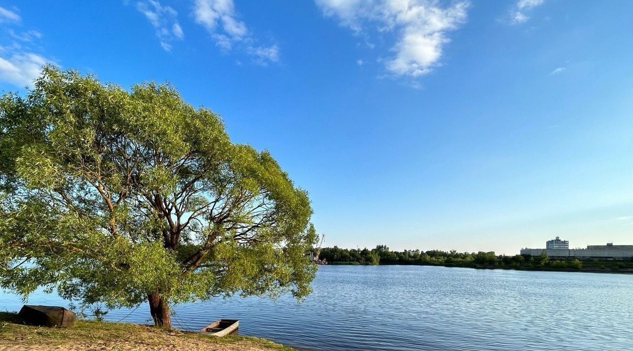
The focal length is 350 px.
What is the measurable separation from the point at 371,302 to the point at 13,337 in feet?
134

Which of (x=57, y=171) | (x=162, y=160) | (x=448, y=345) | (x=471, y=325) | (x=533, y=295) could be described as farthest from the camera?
(x=533, y=295)

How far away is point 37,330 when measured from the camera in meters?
14.4

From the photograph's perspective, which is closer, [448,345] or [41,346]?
[41,346]

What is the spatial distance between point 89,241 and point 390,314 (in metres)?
32.7

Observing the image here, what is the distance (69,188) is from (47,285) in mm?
3916

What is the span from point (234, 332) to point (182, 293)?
10698 mm

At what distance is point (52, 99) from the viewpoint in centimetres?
1272

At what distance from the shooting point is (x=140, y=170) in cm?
1520

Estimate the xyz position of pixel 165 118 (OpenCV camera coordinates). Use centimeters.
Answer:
(-655, -246, 1485)

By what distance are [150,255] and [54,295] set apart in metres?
40.4

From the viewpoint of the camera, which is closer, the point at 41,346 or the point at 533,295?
the point at 41,346

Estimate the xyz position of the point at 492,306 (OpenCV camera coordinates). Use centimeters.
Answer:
(2270, 1698, 4615)

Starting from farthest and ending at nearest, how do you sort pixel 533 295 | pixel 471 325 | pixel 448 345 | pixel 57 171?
pixel 533 295 > pixel 471 325 > pixel 448 345 > pixel 57 171

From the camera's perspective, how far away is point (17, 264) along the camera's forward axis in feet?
41.6

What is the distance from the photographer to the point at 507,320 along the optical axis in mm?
36569

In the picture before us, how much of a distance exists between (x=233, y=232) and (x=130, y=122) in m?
7.66

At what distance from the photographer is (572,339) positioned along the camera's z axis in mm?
29469

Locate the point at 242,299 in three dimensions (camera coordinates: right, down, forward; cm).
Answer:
(-1010, 1674, 4621)

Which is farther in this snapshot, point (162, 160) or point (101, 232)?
point (162, 160)

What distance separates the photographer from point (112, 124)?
45.5 feet

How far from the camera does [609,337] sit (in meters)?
30.8

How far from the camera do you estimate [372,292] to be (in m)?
59.1
